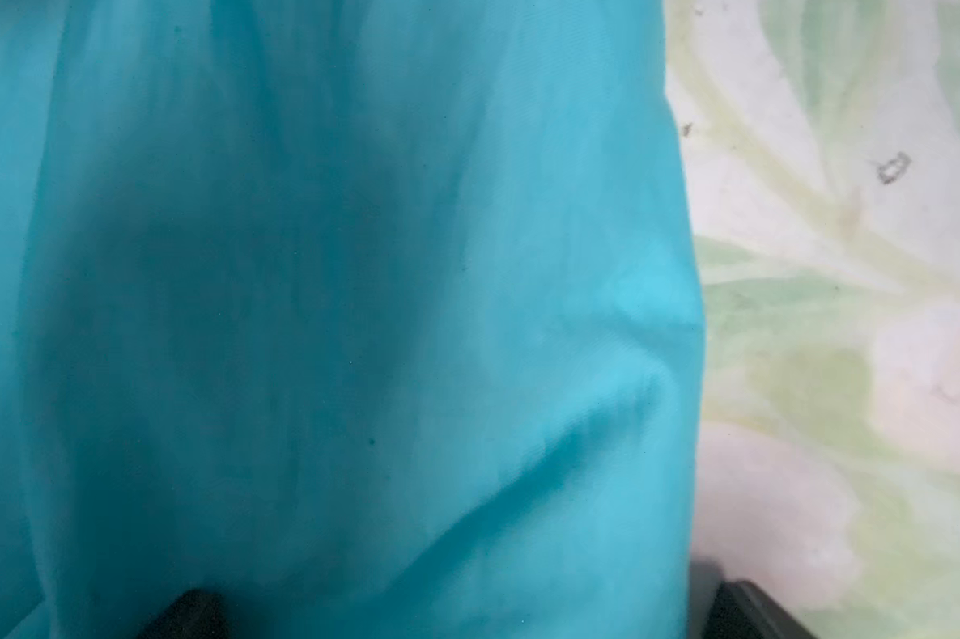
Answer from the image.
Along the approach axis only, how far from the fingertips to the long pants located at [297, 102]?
I'd say 3.7 centimetres.

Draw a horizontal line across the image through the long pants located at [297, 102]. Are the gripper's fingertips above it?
No.

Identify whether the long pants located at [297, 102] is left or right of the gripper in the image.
My answer: left.

